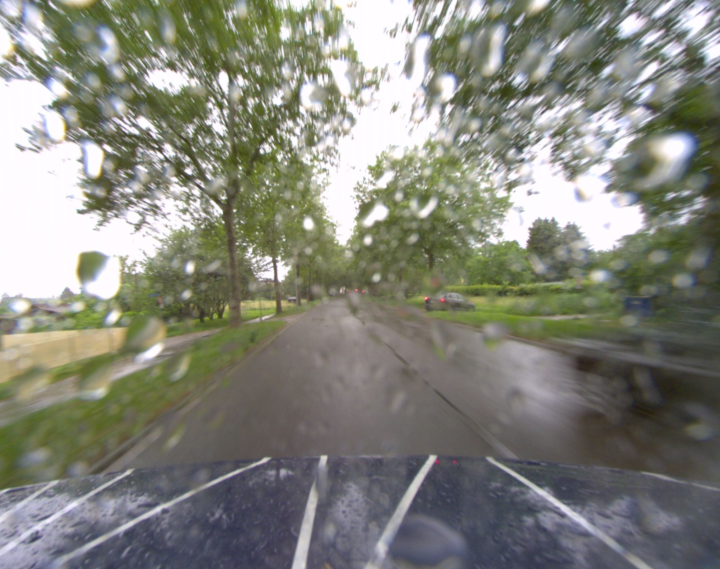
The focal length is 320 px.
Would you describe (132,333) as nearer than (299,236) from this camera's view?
Yes

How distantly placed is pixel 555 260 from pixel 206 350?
73257mm

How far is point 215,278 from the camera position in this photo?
31.5m

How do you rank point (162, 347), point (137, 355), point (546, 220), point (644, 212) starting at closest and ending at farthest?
point (137, 355)
point (162, 347)
point (644, 212)
point (546, 220)

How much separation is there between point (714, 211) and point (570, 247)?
67548mm

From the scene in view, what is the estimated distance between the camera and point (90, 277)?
4951 cm

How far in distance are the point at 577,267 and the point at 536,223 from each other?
15.3 m

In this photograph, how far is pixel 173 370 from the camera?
6.75m

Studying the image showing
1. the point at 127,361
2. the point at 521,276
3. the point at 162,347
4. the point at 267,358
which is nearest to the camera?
the point at 267,358

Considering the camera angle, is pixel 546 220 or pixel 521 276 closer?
pixel 521 276

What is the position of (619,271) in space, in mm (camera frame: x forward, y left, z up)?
(22473, -16139, 789)

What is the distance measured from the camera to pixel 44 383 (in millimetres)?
10479

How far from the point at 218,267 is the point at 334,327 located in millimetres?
18167

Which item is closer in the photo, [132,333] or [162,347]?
[132,333]

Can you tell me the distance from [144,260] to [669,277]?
38.1m

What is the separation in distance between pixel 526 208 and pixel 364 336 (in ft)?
82.2

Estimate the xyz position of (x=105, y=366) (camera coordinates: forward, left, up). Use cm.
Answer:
(1329, 1160, -369)

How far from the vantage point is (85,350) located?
42.1 feet

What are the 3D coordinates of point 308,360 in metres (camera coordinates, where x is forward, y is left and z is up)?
(7.96, 1.35, -1.90)

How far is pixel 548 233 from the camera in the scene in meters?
69.0

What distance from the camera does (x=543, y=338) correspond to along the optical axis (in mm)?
9635

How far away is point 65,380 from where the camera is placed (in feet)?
35.8

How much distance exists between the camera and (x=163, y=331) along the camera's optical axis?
2532cm
